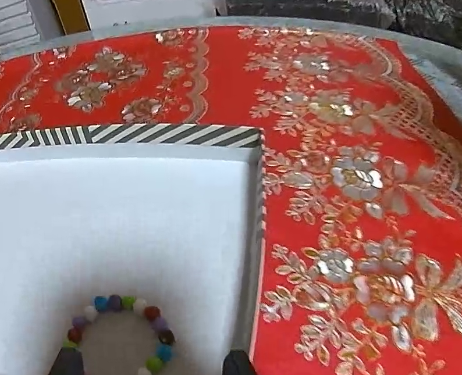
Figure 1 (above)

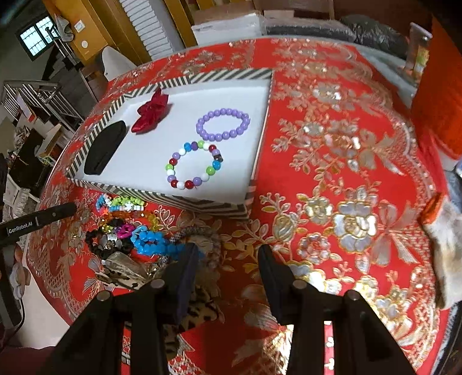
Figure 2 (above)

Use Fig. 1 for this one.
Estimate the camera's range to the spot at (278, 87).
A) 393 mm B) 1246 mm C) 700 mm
A) 393 mm

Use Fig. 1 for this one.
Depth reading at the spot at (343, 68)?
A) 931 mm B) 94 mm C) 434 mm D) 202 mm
C) 434 mm

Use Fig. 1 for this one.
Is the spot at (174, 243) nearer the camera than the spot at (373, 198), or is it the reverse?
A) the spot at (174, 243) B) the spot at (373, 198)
A) the spot at (174, 243)

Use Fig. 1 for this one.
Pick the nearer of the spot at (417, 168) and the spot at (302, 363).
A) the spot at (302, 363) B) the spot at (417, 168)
A) the spot at (302, 363)

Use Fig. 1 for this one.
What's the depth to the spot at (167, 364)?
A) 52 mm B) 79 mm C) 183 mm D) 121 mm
C) 183 mm

